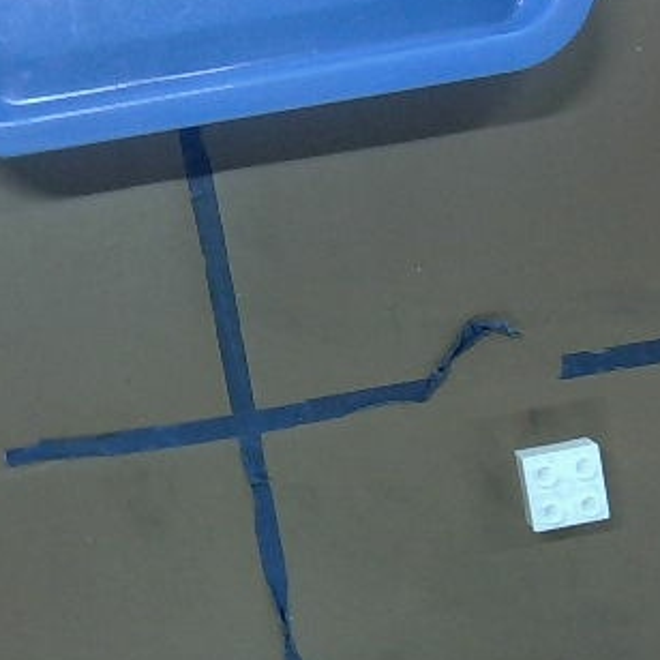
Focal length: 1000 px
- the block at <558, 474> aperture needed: 3.2 centimetres.
